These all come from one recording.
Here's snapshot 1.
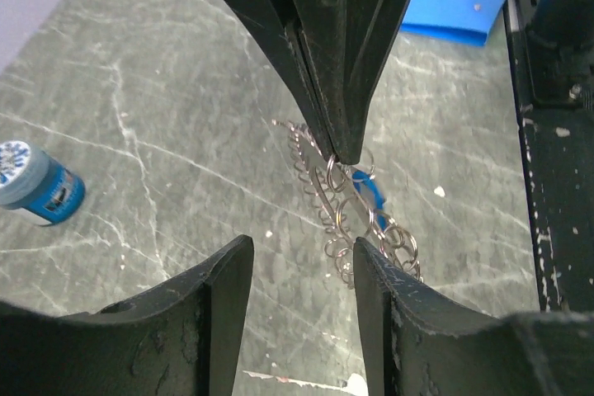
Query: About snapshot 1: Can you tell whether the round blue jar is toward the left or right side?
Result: Left.
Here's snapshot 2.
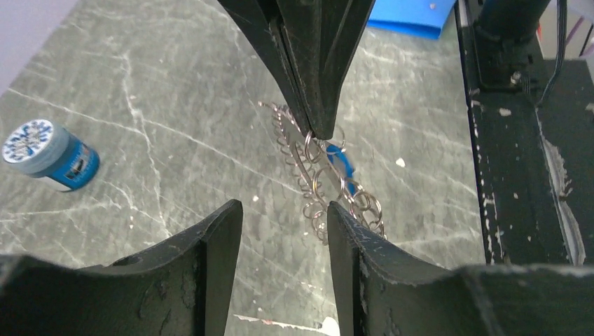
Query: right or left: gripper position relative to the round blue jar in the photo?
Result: Right.
